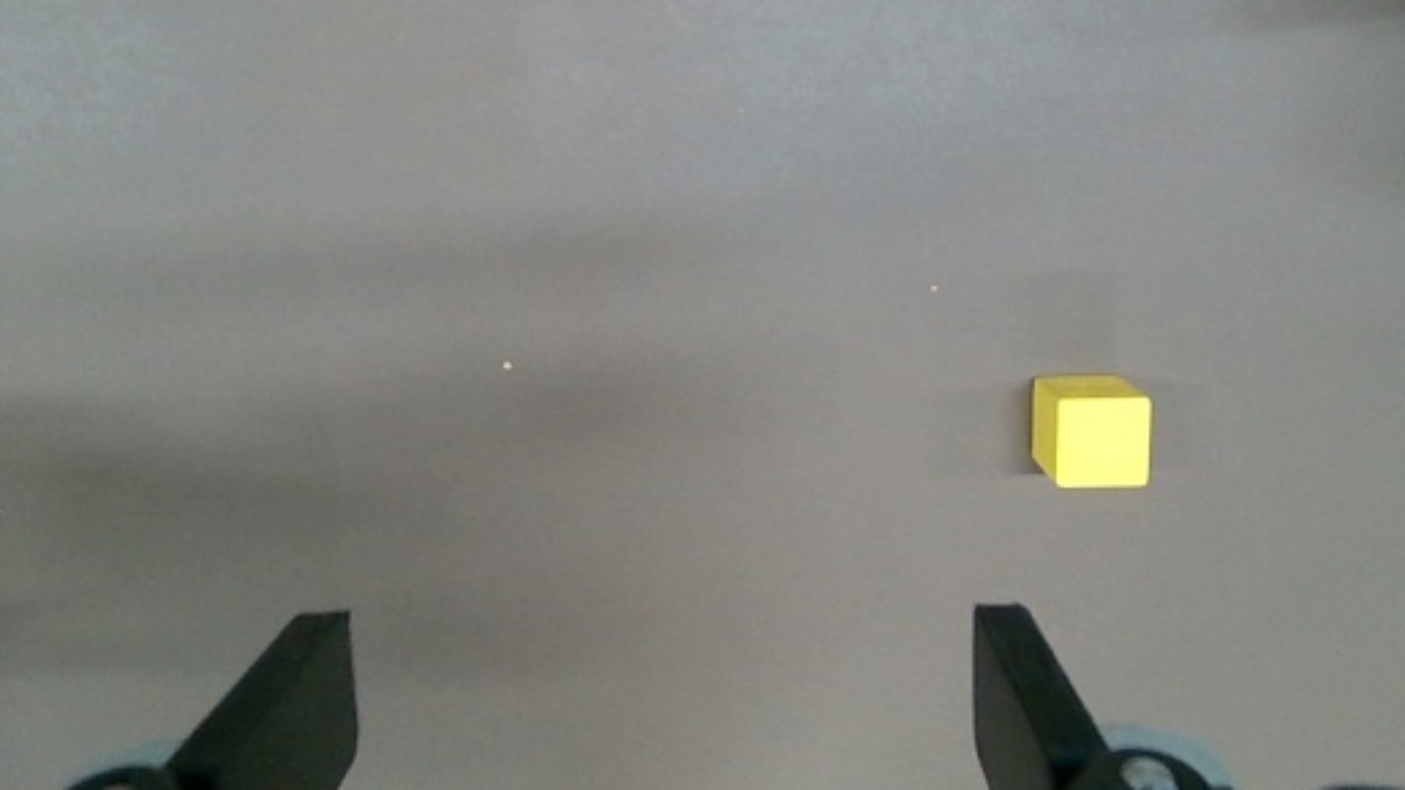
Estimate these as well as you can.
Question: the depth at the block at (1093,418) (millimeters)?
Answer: That's 559 mm.

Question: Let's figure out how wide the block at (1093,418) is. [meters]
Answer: It measures about 0.061 m.

